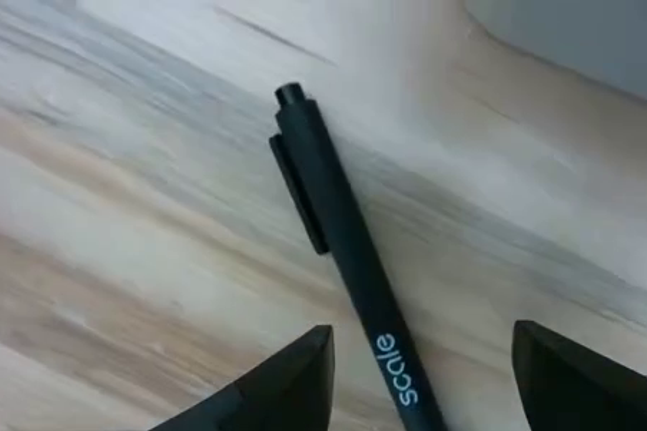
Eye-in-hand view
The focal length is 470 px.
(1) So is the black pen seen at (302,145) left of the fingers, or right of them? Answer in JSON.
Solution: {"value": "left"}
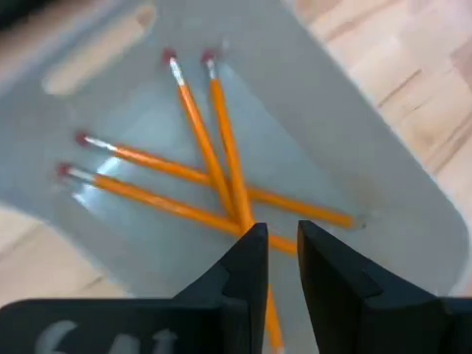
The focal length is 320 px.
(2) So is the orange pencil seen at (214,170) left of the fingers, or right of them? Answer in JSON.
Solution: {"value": "left"}
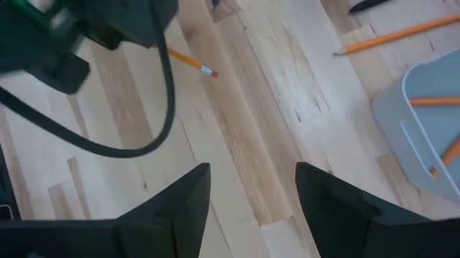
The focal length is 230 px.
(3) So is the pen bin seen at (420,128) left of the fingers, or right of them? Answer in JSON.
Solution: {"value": "right"}
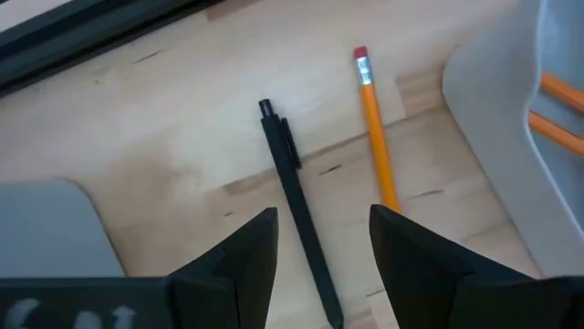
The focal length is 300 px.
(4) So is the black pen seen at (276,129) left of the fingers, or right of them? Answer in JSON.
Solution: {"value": "left"}
